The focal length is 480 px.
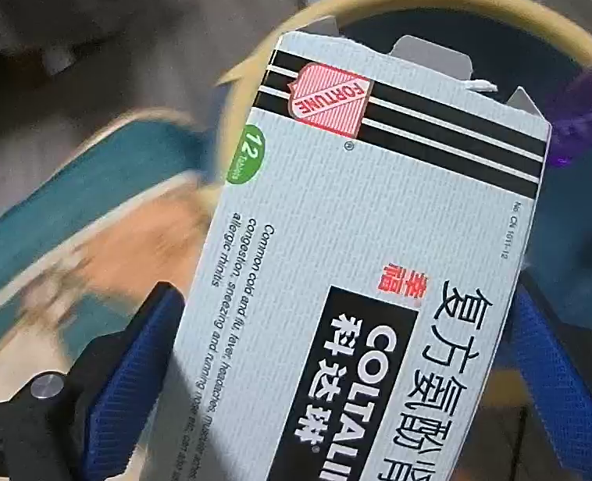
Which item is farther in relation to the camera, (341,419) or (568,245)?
(568,245)

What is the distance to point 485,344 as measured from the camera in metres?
0.100

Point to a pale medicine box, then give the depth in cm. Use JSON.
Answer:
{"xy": [361, 293], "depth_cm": 10.1}

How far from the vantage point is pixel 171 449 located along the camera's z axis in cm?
9.9

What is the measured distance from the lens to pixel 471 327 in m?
0.100

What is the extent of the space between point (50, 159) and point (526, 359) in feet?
1.910

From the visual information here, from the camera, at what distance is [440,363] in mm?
99

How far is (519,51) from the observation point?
283 mm

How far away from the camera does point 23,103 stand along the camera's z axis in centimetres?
57.9

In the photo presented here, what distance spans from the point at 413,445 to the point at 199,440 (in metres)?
0.046

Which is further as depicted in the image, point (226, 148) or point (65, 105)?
point (65, 105)

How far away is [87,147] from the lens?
26.0 centimetres

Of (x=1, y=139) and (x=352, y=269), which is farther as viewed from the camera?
(x=1, y=139)

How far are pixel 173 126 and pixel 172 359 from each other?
0.201 m

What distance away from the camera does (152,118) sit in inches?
10.77

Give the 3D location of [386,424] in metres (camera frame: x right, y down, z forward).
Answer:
(0.018, 0.040, 0.098)

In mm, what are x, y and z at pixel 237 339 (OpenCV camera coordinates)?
(-13, 21, 102)
